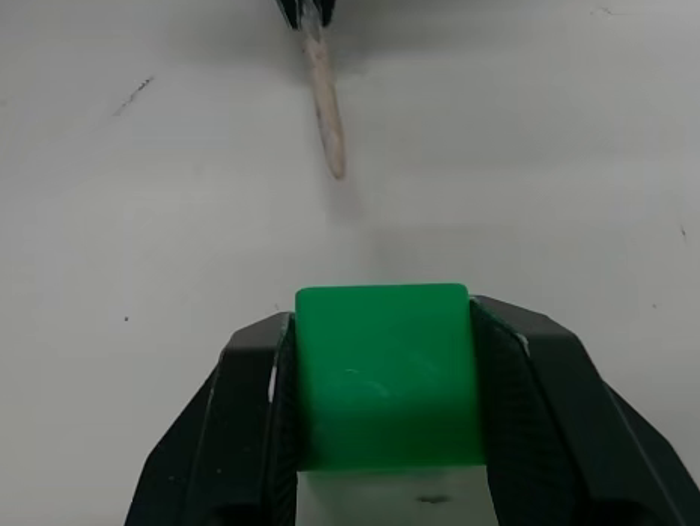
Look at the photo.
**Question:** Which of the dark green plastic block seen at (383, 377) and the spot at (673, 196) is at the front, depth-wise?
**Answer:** the dark green plastic block seen at (383, 377)

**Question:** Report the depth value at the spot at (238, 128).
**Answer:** 0.142 metres

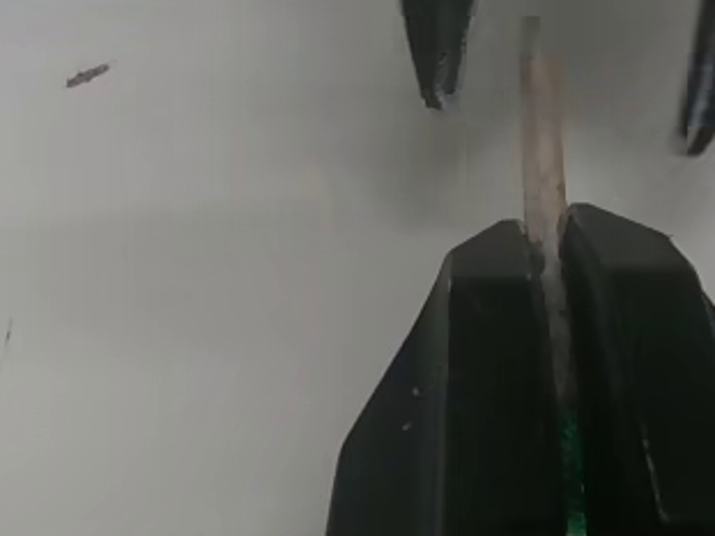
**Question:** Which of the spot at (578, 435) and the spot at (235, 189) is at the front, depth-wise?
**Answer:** the spot at (578, 435)

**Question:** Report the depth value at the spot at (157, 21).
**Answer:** 0.160 metres

